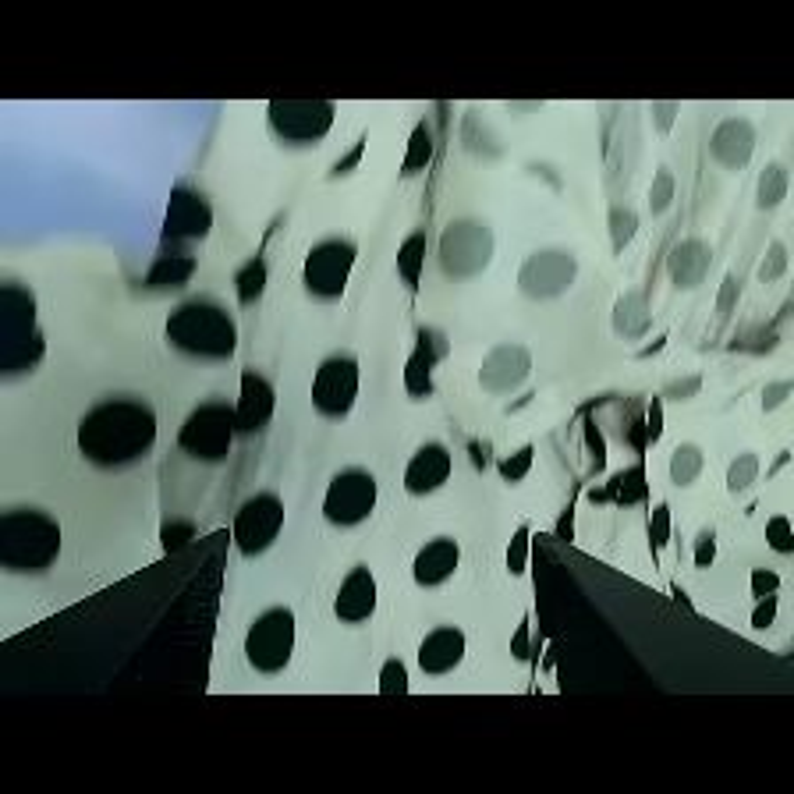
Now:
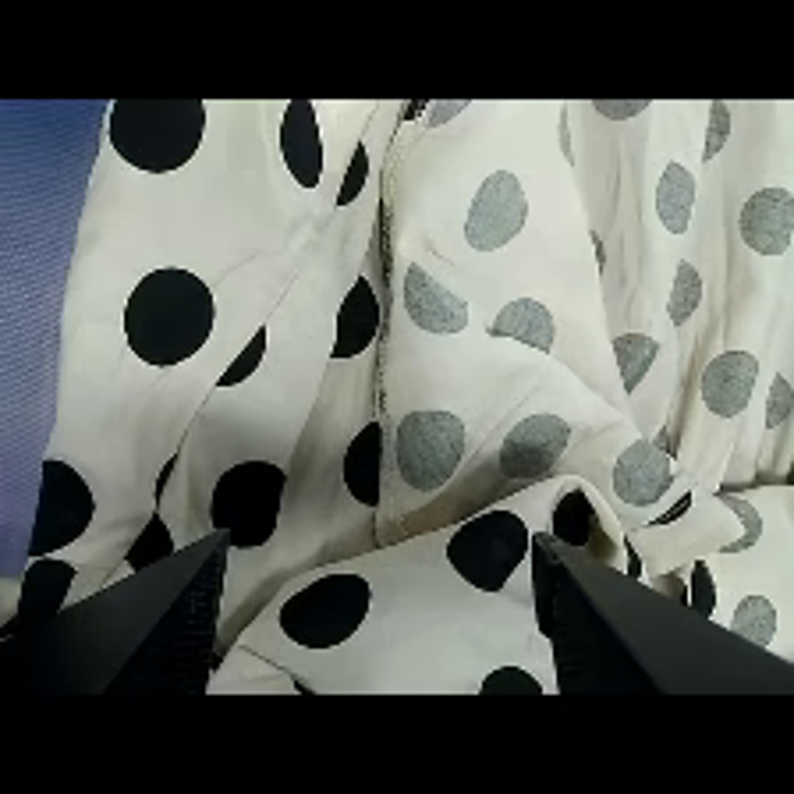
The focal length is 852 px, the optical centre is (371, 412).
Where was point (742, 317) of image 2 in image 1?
[704, 217]
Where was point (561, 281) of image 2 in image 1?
[577, 149]
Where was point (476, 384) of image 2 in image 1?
[510, 206]
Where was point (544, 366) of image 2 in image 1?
[559, 207]
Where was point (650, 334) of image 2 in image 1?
[635, 213]
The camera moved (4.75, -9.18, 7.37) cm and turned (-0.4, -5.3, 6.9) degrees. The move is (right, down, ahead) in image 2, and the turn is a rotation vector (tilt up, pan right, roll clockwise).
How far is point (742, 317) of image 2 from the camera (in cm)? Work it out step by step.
In image 1: (704, 217)
Lens distortion: small
Without the rotation = (704, 217) rotated by (0.4, 5.3, -6.9) degrees = (771, 158)
Disparity in y = 158 - 317 = -159 px
Pixels from centre = 158 - 412 = -254 px
Depth = (focal length · move down - pixels from centre · move ahead) / disparity = (852 · (-9.18) - (-254) · 7.37) / (-159) = (-7821.36 - (-1871.98)) / (-159) = -5949.38 / (-159) = 37.4 cm
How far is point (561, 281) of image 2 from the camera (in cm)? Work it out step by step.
In image 1: (577, 149)
Lens distortion: small
Without the rotation = (577, 149) rotated by (0.4, 5.3, -6.9) degrees = (628, 107)
Disparity in y = 107 - 281 = -174 px
Pixels from centre = 107 - 412 = -305 px
Depth = (focal length · move down - pixels from centre · move ahead) / disparity = (852 · (-9.18) - (-305) · 7.37) / (-174) = (-7821.36 - (-2247.85)) / (-174) = -5573.51 / (-174) = 32.0 cm
